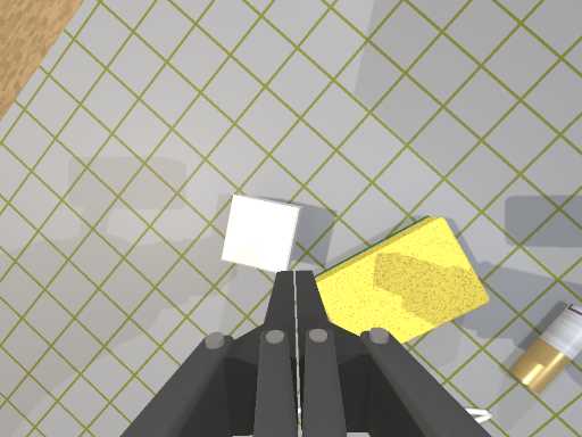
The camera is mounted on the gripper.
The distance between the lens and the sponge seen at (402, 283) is 7.8 inches.
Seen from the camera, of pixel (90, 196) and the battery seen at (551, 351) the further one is pixel (90, 196).
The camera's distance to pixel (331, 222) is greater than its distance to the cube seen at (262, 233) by 1.6 inches.
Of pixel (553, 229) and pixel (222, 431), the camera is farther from pixel (553, 229).
